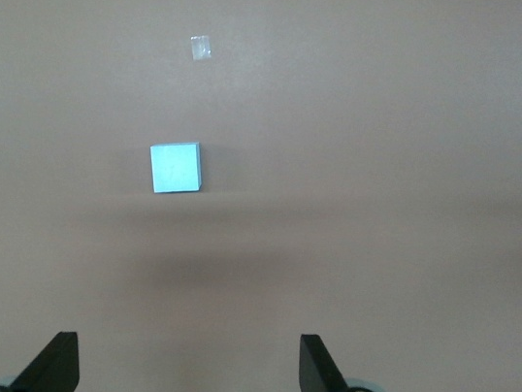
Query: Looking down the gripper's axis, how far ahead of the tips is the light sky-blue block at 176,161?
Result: 33.8 cm.
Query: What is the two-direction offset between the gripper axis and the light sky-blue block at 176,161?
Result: 4.1 cm left and 8.2 cm up.
